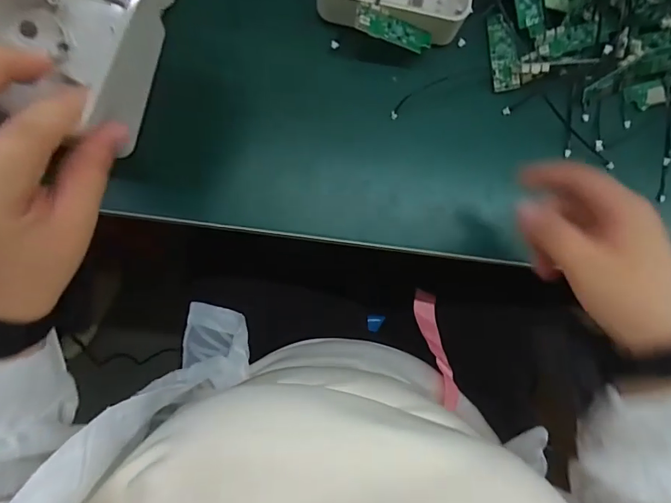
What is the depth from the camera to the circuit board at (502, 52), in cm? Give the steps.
Opposite edges: (500, 12), (506, 92)
True size parallel to the image plane ≈ 7.2 cm
Size in pixels = sqrt((506 - 500)^2 + (92 - 12)^2) = 80 px
Focal length ≈ 430 px
Distance = focal length * true size / size in pixels = 430 * 7.2 / 80 = 38.7 cm
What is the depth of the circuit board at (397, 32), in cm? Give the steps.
Opposite edges: (356, 13), (429, 48)
True size parallel to the image plane ≈ 6.7 cm
Size in pixels = sqrt((429 - 356)^2 + (48 - 13)^2) = 81 px
Distance = focal length * true size / size in pixels = 430 * 6.7 / 81 = 35.6 cm
